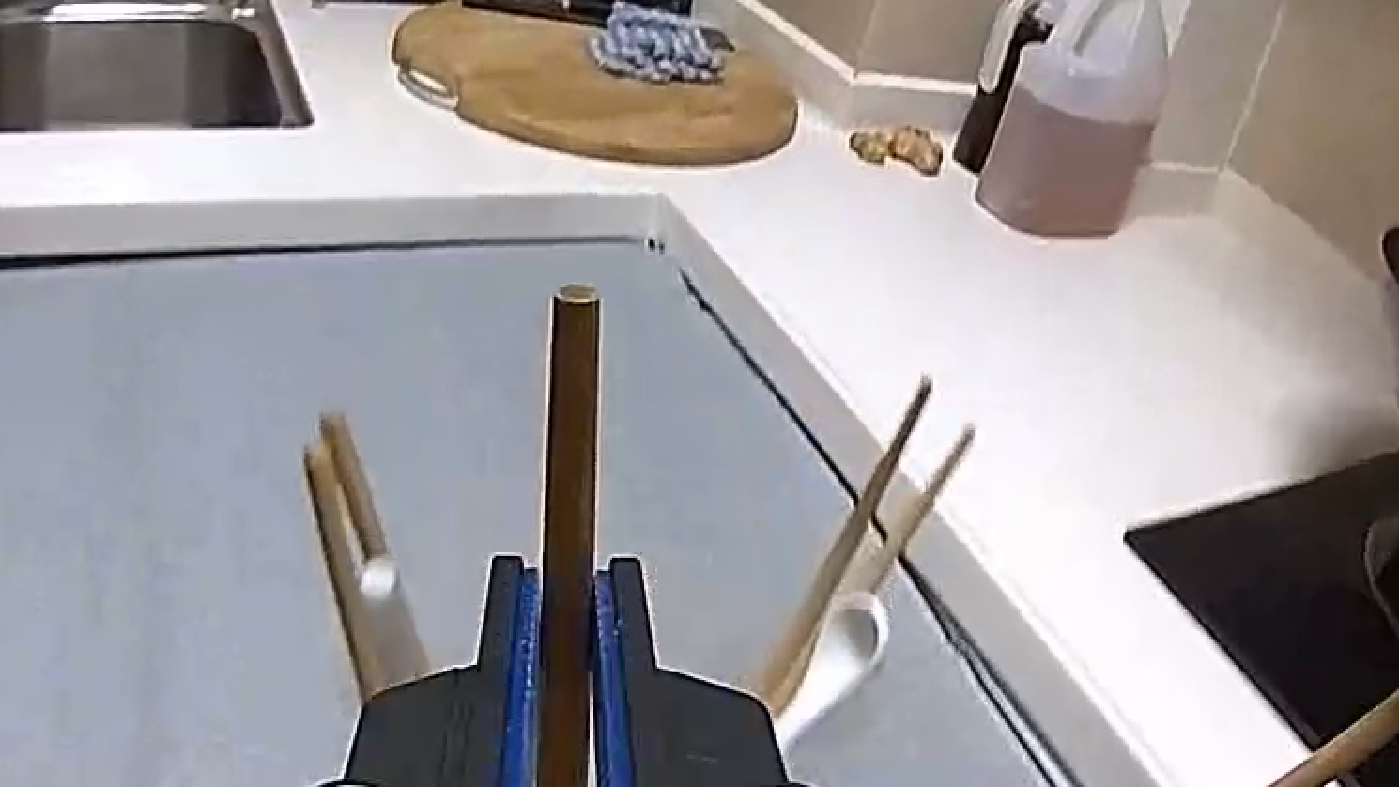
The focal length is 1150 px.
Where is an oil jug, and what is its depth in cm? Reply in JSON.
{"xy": [1076, 106], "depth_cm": 82.4}
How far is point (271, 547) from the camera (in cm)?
51.8
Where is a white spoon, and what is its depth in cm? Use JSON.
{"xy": [842, 660], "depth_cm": 31.6}
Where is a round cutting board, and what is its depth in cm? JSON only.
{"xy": [598, 87], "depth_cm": 92.0}
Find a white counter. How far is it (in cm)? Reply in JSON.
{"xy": [945, 303], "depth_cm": 74.5}
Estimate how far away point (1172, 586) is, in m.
0.515
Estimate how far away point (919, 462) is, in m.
0.580
